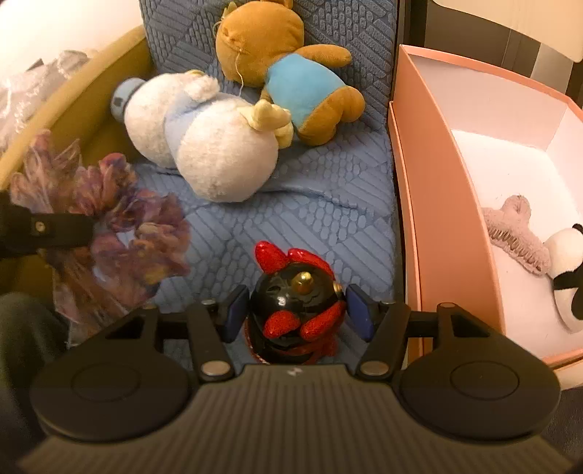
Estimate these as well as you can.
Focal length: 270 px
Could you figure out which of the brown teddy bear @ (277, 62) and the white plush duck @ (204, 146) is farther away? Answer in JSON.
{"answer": "brown teddy bear"}
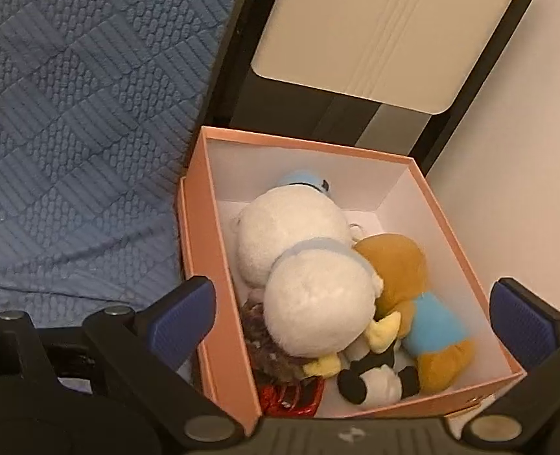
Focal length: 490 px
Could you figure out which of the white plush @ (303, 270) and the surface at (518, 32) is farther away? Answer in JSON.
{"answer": "surface at (518, 32)"}
